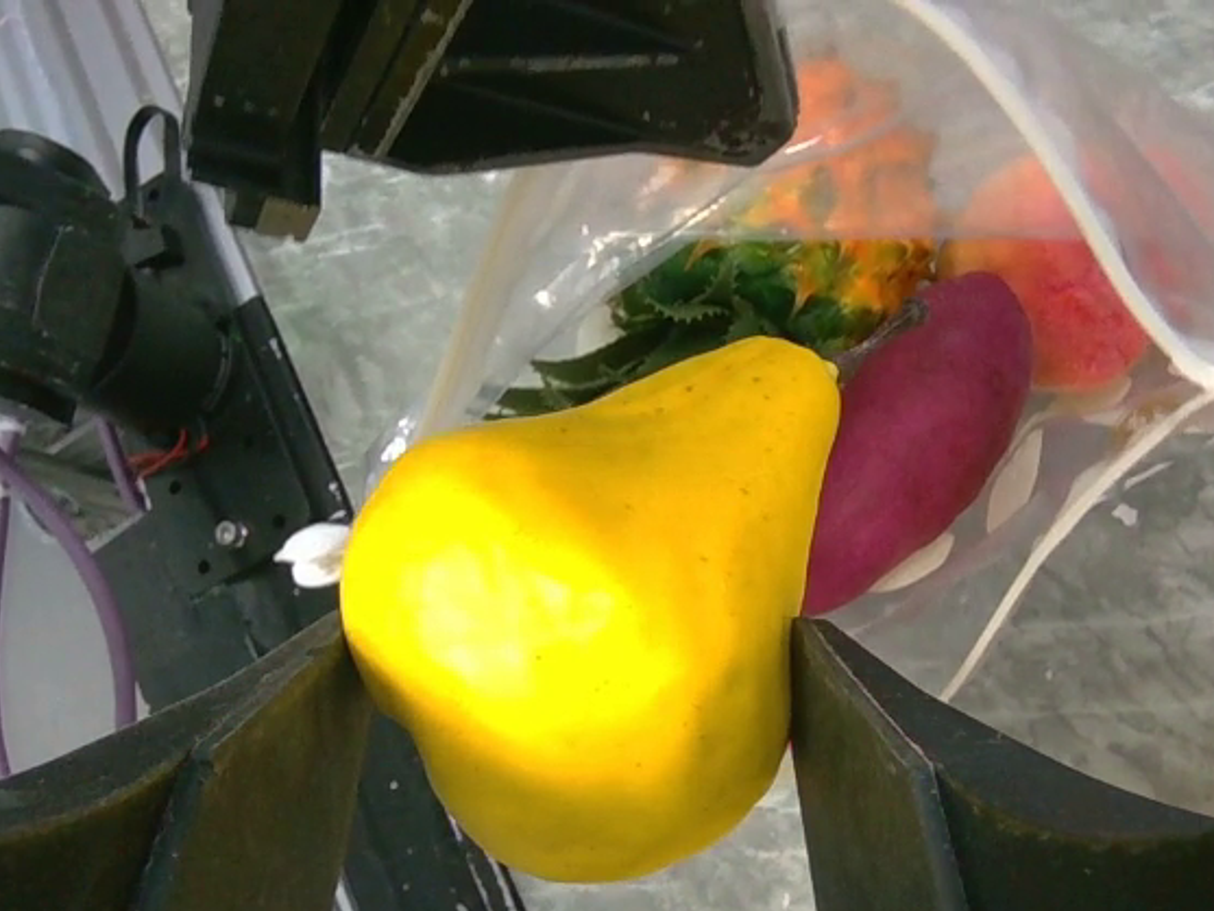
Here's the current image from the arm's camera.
Jaw opening for the yellow pear-shaped fruit at 576,554? Roughly is fine. Don't use digits. Answer: Sixty-four millimetres.
